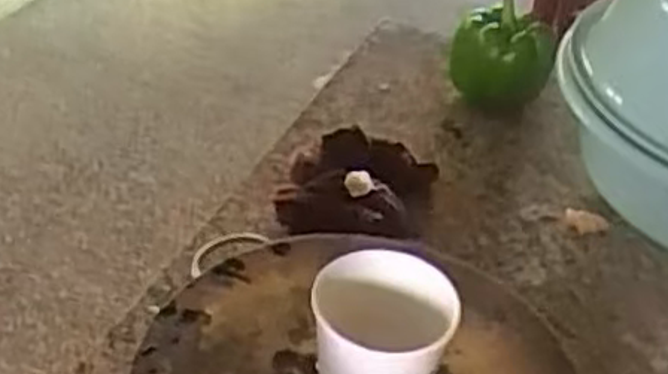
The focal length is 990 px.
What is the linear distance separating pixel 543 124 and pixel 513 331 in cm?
30.1

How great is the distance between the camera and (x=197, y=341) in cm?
58.8

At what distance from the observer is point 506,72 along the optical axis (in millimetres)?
846

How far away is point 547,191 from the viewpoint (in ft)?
2.61

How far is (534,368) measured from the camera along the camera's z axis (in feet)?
1.93

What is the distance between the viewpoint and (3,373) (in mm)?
1535

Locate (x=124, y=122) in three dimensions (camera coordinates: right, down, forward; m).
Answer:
(-0.445, -0.136, 2.083)

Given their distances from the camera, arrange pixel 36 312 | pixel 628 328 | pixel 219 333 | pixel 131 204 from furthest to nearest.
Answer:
pixel 131 204 > pixel 36 312 > pixel 628 328 > pixel 219 333

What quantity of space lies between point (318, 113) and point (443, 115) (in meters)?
0.11

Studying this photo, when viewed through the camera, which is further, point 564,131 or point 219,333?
point 564,131

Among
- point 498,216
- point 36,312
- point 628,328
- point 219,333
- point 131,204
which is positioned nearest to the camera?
point 219,333

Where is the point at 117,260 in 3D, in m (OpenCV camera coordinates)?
(-0.394, 0.133, 1.779)

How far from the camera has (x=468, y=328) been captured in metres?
0.60

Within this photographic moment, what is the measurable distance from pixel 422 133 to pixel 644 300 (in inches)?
9.14

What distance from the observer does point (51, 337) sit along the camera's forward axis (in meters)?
1.63

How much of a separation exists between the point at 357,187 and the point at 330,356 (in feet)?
0.76

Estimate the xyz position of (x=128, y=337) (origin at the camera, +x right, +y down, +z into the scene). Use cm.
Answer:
(-13.3, 9.8, 63.7)

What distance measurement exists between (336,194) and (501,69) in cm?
22.3

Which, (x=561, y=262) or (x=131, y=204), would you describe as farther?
(x=131, y=204)

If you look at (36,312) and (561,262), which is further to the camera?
(36,312)

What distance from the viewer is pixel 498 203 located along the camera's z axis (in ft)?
2.55

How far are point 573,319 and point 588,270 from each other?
2.01 inches

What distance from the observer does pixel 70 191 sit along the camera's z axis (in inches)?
74.46
